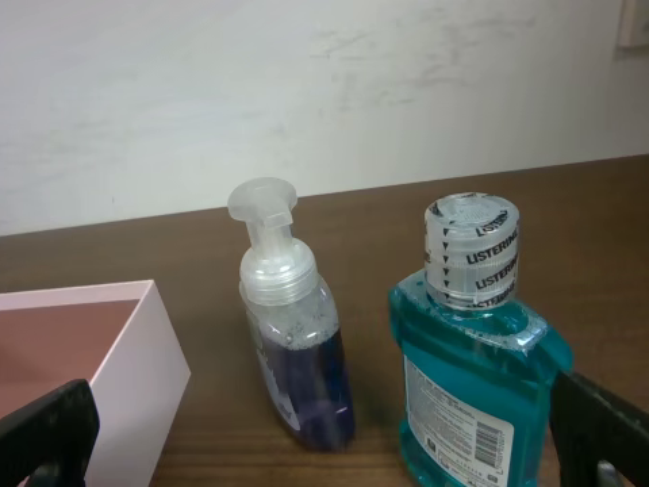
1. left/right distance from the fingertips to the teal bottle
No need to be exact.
64 millimetres right
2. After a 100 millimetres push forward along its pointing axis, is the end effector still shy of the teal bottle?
No
